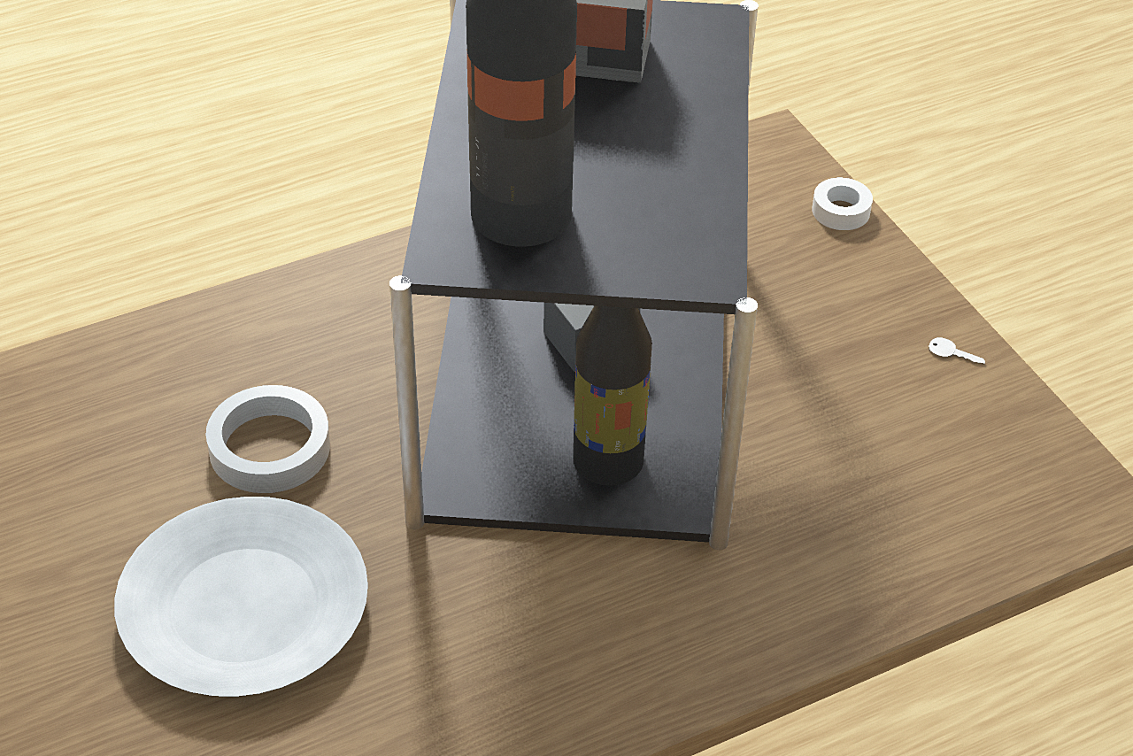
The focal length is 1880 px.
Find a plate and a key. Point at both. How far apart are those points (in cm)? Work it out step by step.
Plate: at (241, 596), depth ~ 149.0 cm
Key: at (951, 351), depth ~ 169.9 cm
Offset in the image plane ~ 63.5 cm
Depth offset = 169.9 - 149.0 = 20.9 cm
Straight-line distance = sqrt(offset in the image plane**2 + depth offset**2) = sqrt(63.5**2 + 20.9**2) = 66.9 cm
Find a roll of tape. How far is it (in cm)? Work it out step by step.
Location: (840, 213)
Opposite edges: (814, 199), (870, 208)
Apparent size = sqrt((870 - 814)**2 + (208 - 199)**2) = 57 px
Real size ~ 5.4 cm
Distance from the camera = focal length * real size / apparent size = 1880 * 5.4 / 57 = 178.1 cm
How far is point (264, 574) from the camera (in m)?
1.50
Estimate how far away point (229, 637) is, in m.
1.46
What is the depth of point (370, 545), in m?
1.53
